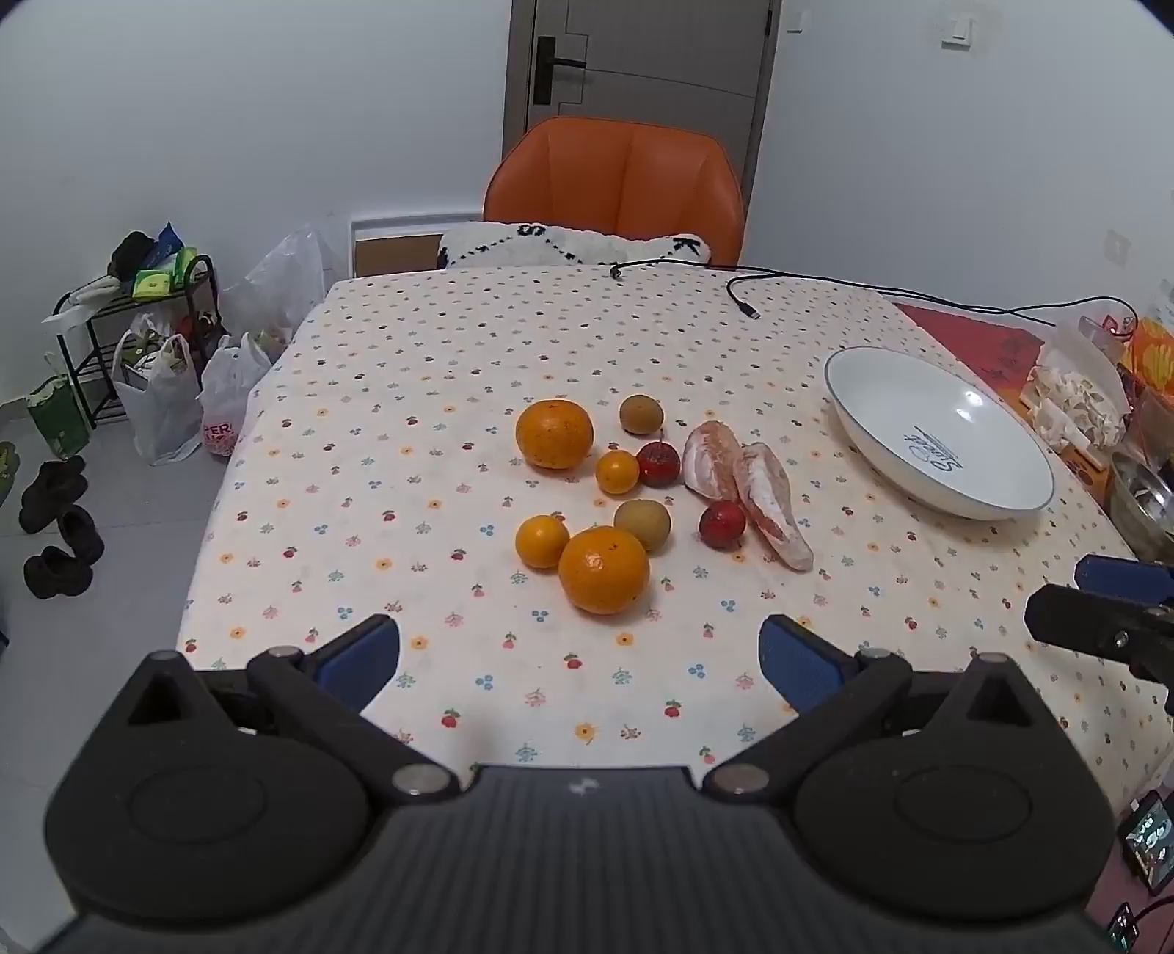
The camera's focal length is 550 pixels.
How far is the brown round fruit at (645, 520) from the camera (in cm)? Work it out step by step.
Actual span: about 2.8 cm
Edge pixels: (623, 503), (668, 539)
Span in the image = sqrt((668 - 623)^2 + (539 - 503)^2) = 58 px
Depth = focal length * actual span / span in the image = 550 * 2.8 / 58 = 26.6 cm
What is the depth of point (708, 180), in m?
0.865
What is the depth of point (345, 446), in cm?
31.7
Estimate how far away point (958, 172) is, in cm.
85.5
